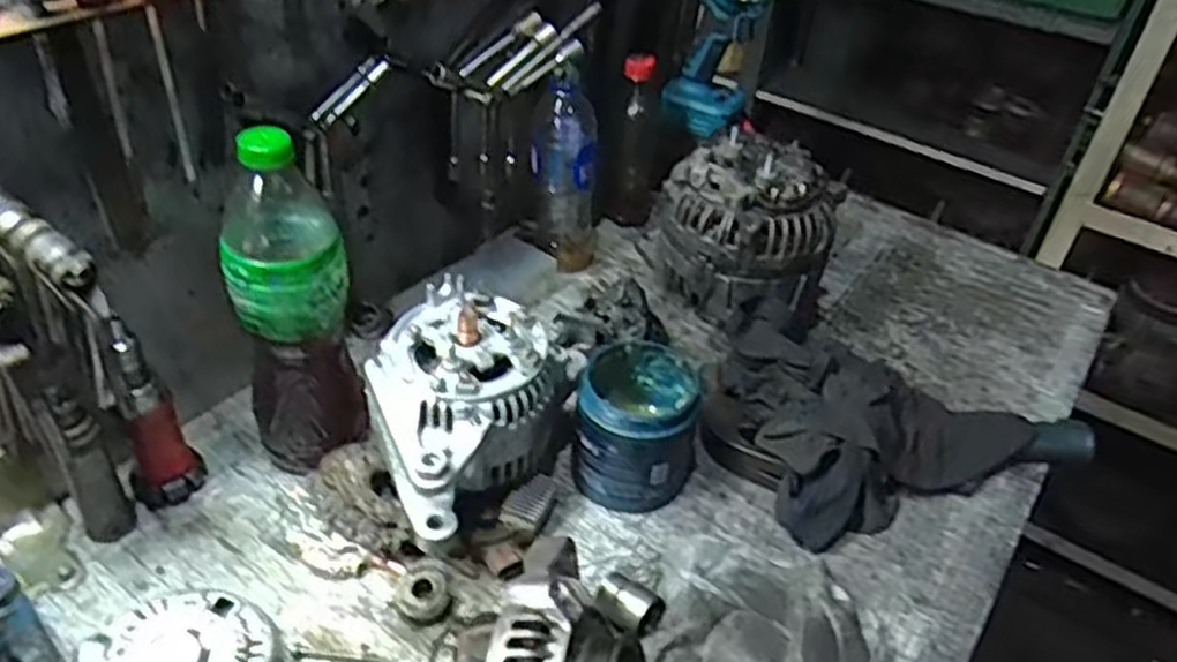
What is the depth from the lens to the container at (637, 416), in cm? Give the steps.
Edges: (637, 340), (637, 513)
Actual span across the view ≈ 13.4 cm
Span in the image = 513 − 340 = 173 px
Focal length ≈ 850 px
Depth = focal length × actual span ÷ span in the image = 850 × 13.4 ÷ 173 = 65.8 cm
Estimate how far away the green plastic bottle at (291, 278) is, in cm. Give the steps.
Edges: (252, 125), (328, 453)
Actual span across the view ≈ 23.3 cm
Span in the image = √((328 − 252)² + (453 − 125)²) = 337 px
Depth = focal length × actual span ÷ span in the image = 850 × 23.3 ÷ 337 = 58.8 cm
